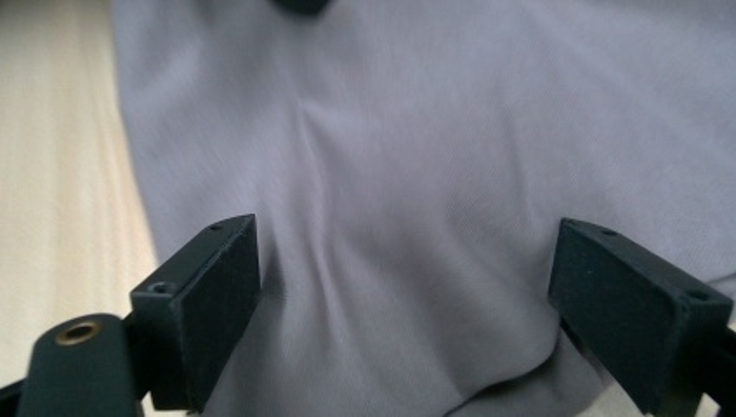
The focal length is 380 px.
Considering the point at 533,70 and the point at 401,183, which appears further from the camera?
the point at 533,70

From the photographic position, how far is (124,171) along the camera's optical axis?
0.127 meters

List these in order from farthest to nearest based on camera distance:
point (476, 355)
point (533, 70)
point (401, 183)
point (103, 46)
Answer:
point (103, 46), point (533, 70), point (401, 183), point (476, 355)

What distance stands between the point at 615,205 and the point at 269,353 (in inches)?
3.82

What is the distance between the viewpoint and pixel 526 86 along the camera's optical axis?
0.132 meters

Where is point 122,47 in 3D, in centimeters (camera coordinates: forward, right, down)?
(14.5, -9.5, -6.2)

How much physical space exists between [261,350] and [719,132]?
0.148 metres

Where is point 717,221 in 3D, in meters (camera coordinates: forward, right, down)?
(0.099, 0.092, 0.004)

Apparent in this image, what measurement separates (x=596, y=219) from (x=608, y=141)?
0.104ft

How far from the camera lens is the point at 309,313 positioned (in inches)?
3.56

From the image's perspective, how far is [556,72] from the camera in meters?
0.136

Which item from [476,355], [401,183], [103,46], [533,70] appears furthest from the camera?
[103,46]

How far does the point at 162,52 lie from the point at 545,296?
15.4cm

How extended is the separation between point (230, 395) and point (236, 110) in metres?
0.089

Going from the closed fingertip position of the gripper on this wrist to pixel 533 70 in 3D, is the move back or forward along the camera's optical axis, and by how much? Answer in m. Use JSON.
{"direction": "forward", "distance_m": 0.025}

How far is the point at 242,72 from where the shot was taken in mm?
139

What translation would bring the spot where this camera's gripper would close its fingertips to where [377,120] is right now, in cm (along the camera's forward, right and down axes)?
(1.3, -0.5, -3.5)

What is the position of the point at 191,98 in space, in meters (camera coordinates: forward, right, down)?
(0.129, -0.060, -0.038)

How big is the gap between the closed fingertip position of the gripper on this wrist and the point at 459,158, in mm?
28

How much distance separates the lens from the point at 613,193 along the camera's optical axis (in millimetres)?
104

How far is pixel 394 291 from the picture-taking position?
0.094m

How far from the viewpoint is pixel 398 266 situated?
9.6 centimetres

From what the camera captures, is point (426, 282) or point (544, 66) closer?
point (426, 282)

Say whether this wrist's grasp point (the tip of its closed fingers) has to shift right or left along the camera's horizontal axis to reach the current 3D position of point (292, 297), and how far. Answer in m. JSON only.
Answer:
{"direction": "left", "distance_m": 0.027}

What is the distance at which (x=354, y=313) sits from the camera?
9.1cm

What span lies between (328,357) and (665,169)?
108 mm

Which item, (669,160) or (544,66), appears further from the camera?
(544,66)
